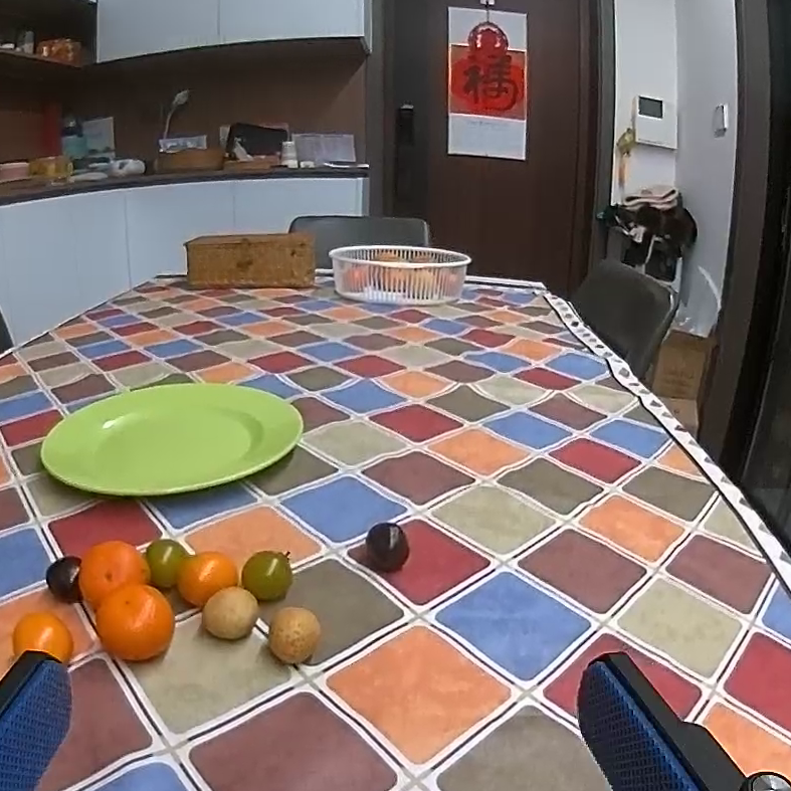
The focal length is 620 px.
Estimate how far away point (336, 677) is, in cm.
28.9
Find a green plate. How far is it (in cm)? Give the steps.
Location: (190, 434)
Endpoints: (40, 455), (301, 423)
Size in the image = √((301 − 40)² + (455 − 423)²) = 263 px
True size ≈ 21.9 cm
Distance from the camera = focal length × true size / size in the image = 620 × 21.9 / 263 = 51.6 cm
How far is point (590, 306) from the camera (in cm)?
95.0
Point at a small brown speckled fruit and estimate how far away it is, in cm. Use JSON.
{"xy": [295, 629], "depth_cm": 28.9}
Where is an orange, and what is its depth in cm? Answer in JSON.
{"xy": [134, 620], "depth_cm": 28.0}
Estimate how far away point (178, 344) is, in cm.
80.9
